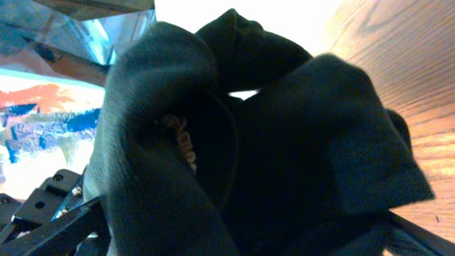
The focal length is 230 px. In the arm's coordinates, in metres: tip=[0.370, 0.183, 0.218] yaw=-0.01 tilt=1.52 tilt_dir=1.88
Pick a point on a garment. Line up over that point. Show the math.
Garment: pixel (306, 162)
Going straight down, the gripper lands: right of the image
Offset right in the image ≈ 0.019 m (measured in the arm's xy plane; from this camera angle, the point appears left of the landing spot)
Offset up in the image ≈ 0.015 m
Image right, in the arm's axes = (cos(yaw), sin(yaw)) = (cos(-0.01), sin(-0.01)) = (1.000, -0.010)
Image up, in the arm's axes = (-sin(yaw), cos(yaw)) = (0.010, 1.000)
Move = offset right × image right + offset up × image up = 0.019 × (1.000, -0.010) + 0.015 × (0.010, 1.000) = (0.019, 0.015) m
New position = tip + move = (0.370, 0.183) + (0.019, 0.015) = (0.389, 0.198) m
Length of the move = √(0.019² + 0.015²) = 0.024 m
Lined up before moving (within 0.02 m)? 0.024 ≥ 0.02, so no
